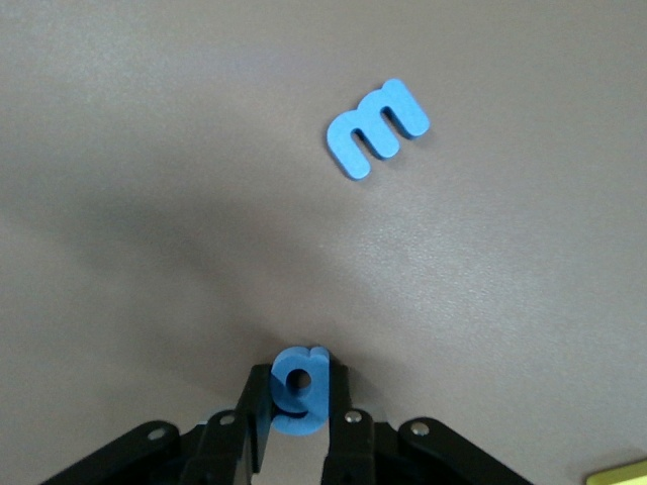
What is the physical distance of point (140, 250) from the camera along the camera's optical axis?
0.501 ft

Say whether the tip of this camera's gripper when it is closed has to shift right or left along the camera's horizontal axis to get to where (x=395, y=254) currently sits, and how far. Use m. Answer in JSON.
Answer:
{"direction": "right", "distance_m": 0.039}

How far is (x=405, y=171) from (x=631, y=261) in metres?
0.101

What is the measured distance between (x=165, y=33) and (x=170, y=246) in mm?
82

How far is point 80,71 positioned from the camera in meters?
0.149

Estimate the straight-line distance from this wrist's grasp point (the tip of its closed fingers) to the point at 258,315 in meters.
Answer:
0.036

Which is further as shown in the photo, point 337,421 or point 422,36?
point 422,36

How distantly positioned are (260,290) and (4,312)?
10.1cm

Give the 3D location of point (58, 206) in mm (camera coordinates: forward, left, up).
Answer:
(151, 104, 15)

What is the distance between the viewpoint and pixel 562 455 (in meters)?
0.162

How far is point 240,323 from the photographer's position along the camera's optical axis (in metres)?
0.155

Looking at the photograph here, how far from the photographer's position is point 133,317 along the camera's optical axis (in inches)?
6.06

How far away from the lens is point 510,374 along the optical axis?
6.30 inches

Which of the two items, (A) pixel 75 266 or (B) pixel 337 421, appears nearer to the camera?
(B) pixel 337 421

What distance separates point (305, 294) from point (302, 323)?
0.039 feet

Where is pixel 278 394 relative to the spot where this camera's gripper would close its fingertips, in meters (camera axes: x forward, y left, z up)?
(-0.017, 0.007, 0.003)

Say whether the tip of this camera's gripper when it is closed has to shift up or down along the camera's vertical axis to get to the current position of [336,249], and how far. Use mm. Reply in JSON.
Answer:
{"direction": "up", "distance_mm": 58}

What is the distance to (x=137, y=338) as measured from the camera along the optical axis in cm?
15.4

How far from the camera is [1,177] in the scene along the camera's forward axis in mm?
150

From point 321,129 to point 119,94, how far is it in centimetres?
7.9

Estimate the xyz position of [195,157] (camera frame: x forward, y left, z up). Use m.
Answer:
(0.152, 0.051, 0.034)

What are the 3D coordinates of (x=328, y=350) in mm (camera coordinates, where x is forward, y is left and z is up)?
(155, -1, -42)

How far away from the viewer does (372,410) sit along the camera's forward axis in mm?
159

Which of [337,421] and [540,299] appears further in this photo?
[540,299]

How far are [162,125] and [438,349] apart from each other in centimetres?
14.1
